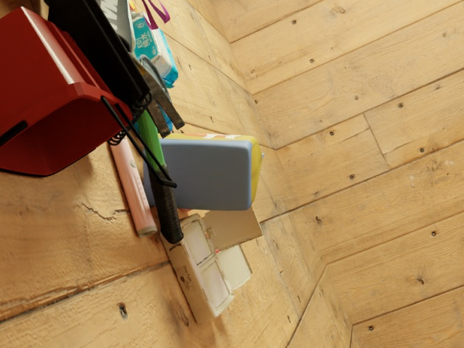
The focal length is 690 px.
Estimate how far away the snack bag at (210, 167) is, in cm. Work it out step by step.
Edge pixels: (164, 161), (261, 161)
Physical span parallel to the image plane ~ 14.8 cm
Span in the image = 261 - 164 = 97 px
Depth = focal length * physical span / span in the image = 690 * 14.8 / 97 = 105.3 cm
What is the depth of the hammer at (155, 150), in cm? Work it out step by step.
Edge pixels: (153, 67), (162, 236)
Physical span parallel to the image plane ~ 20.9 cm
Span in the image = sqrt((162 - 153)**2 + (236 - 67)**2) = 169 px
Depth = focal length * physical span / span in the image = 690 * 20.9 / 169 = 85.3 cm
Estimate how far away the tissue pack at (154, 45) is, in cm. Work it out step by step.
Edge pixels: (136, 12), (168, 88)
Physical span parallel to the image plane ~ 15.3 cm
Span in the image = sqrt((168 - 136)**2 + (88 - 12)**2) = 82 px
Depth = focal length * physical span / span in the image = 690 * 15.3 / 82 = 128.7 cm
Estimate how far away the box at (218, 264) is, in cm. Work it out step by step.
Edge pixels: (182, 219), (223, 311)
Physical span parallel to the image plane ~ 15.0 cm
Span in the image = sqrt((223 - 182)**2 + (311 - 219)**2) = 101 px
Depth = focal length * physical span / span in the image = 690 * 15.0 / 101 = 102.5 cm
